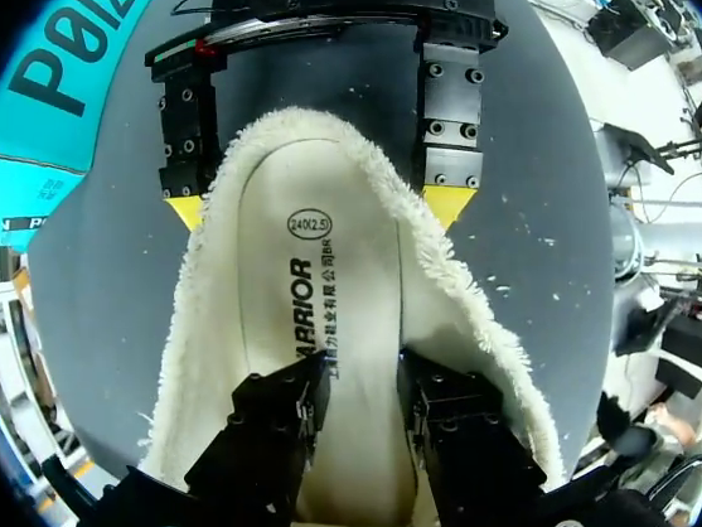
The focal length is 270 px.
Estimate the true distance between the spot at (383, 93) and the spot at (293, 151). Straight line: 6.3cm.
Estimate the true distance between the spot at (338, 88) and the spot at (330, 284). Straight line: 9.9cm.
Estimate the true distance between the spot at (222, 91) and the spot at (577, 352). Straight line: 27.9cm.
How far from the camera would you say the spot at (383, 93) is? Depth: 11.6cm.
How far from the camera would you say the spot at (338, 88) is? It's roughly 11.6cm from the lens.
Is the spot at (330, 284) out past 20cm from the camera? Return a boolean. false
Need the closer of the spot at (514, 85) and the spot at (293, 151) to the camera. That would be the spot at (293, 151).
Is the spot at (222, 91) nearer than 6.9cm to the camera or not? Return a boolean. false
